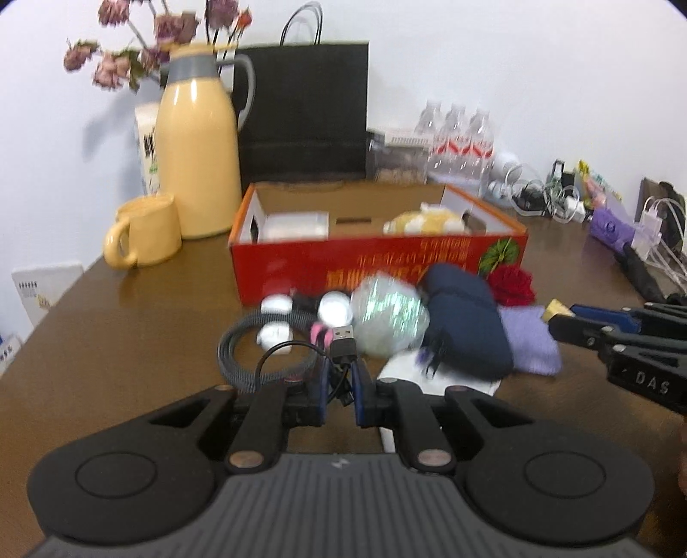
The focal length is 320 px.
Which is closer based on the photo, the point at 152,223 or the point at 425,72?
the point at 152,223

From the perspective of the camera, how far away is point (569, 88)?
589mm

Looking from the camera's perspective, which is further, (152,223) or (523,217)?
(523,217)

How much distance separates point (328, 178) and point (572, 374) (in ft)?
1.69

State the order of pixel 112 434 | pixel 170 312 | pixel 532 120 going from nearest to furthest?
pixel 112 434 → pixel 170 312 → pixel 532 120

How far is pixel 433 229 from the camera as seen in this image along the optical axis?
1.262 feet

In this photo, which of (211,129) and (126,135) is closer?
(211,129)

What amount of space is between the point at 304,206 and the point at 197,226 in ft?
0.56

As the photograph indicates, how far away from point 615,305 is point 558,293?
0.10 m

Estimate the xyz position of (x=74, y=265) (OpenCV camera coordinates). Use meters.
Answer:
(-0.805, -0.063, 0.716)

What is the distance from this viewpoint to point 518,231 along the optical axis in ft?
1.10

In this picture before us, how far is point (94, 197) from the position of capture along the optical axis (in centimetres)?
63.7

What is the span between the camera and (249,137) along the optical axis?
53.6cm

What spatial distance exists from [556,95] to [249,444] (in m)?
0.98

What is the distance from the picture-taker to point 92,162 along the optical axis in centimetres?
59.1

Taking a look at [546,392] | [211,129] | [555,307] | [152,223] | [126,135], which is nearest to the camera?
[555,307]

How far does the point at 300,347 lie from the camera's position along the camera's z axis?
0.26 m

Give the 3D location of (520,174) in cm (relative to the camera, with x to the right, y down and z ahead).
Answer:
(44.0, -27.4, 66.2)

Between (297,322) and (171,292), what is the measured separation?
0.555 feet

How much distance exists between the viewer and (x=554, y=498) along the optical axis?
0.128ft

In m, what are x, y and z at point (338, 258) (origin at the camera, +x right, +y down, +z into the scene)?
(-0.002, -0.026, 0.297)

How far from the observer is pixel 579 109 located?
0.62 meters

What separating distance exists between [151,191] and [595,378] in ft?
2.28
